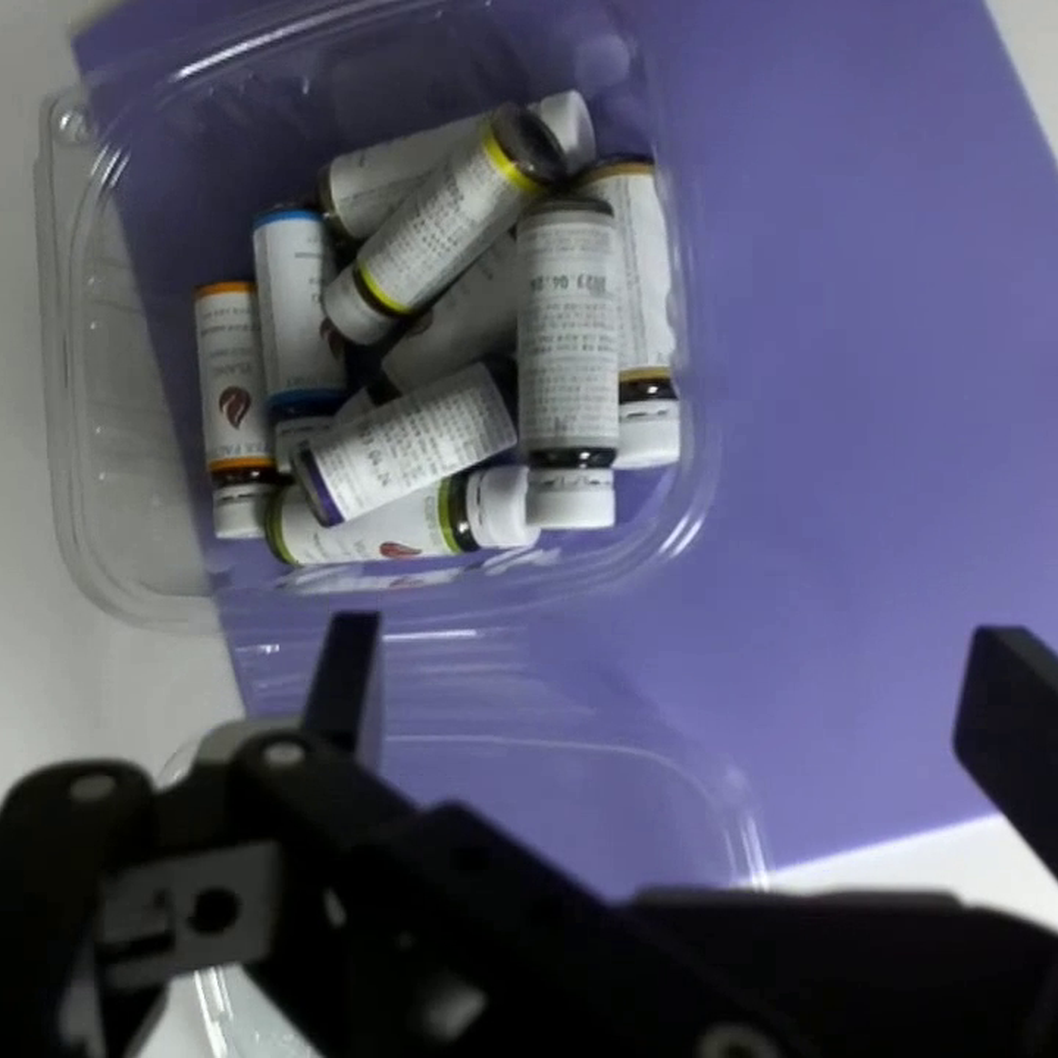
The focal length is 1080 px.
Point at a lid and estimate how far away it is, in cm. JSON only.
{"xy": [570, 494], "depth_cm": 25.9}
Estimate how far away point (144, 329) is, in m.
0.364
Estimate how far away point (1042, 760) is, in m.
0.138
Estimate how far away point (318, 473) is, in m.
0.278
